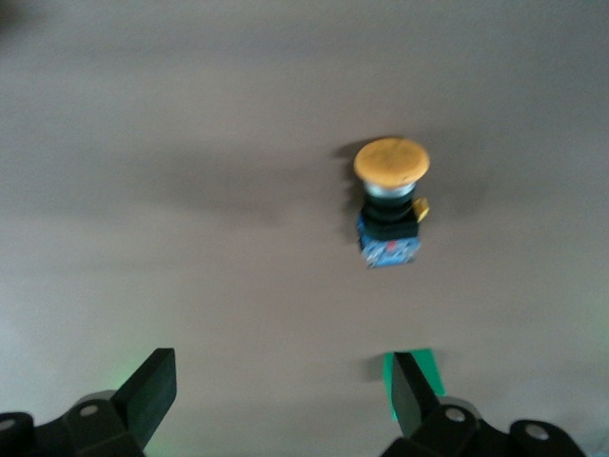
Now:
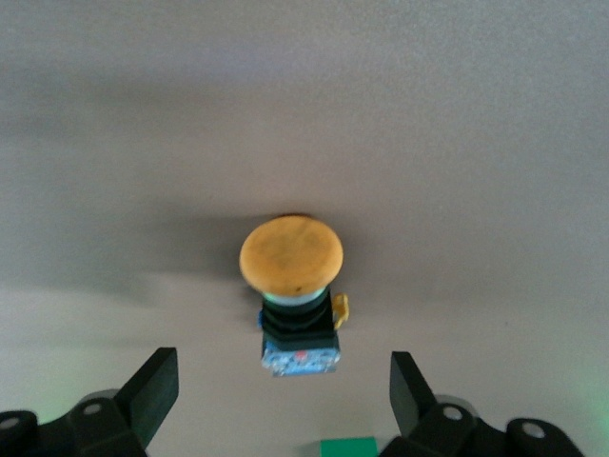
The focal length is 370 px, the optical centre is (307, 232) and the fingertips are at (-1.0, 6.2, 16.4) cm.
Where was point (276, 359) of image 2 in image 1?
[372, 250]
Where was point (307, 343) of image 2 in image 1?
[397, 233]
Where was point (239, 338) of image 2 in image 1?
[335, 248]
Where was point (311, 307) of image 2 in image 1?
[403, 202]
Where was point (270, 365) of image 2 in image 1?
[367, 257]
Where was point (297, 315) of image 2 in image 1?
[393, 208]
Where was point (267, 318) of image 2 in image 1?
[368, 214]
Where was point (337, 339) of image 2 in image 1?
[418, 232]
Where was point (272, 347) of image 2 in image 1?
[370, 239]
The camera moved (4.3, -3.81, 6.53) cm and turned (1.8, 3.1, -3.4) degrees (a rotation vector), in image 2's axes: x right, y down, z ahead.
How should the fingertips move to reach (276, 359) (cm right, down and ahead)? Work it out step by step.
Same point in image 1: (372, 250)
Lens distortion: small
With the camera's turn undone = (372, 250) rotated by (-1.8, -3.1, 3.4) degrees = (350, 265)
Shift in y = 265 - 359 = -94 px
Pixels from centre = 265 - 232 = 33 px
Depth = (focal length * move down - pixels from centre * move ahead) / shift = (370 * (-3.81) - 33 * 6.53) / (-94) = (-1409.7 - 215.49) / (-94) = -1625.19 / (-94) = 17.3 cm
Right of the camera = (x - centre x) * depth / focal length = (276 - 307) * 17.3 / 370 = -1.4 cm
Down from the camera = (y - centre y) * depth / focal length = (359 - 232) * 17.3 / 370 = 5.9 cm
Offset = (right, down, depth) - fingertips = (-1.4, 5.9, 17.3) - (-1.0, 6.2, 16.4) = (-0.4, -0.3, 0.9) cm
Between the fingers? maybe
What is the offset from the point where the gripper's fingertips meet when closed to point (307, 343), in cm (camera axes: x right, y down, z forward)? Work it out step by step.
Same point in image 1: (397, 233)
Lens distortion: small
With the camera's turn undone = (397, 233) rotated by (-1.8, -3.1, 3.4) degrees = (376, 249)
Shift in y = 249 - 343 = -94 px
Pixels from centre = 249 - 232 = 17 px
Depth = (focal length * move down - pixels from centre * move ahead) / shift = (370 * (-3.81) - 17 * 6.53) / (-94) = (-1409.7 - 111.01) / (-94) = -1520.71 / (-94) = 16.2 cm
Right of the camera = (x - centre x) * depth / focal length = (307 - 307) * 16.2 / 370 = 0.0 cm
Down from the camera = (y - centre y) * depth / focal length = (343 - 232) * 16.2 / 370 = 4.9 cm
Offset = (right, down, depth) - fingertips = (0.0, 4.9, 16.2) - (-1.0, 6.2, 16.4) = (1.0, -1.3, -0.2) cm
Between the fingers? maybe
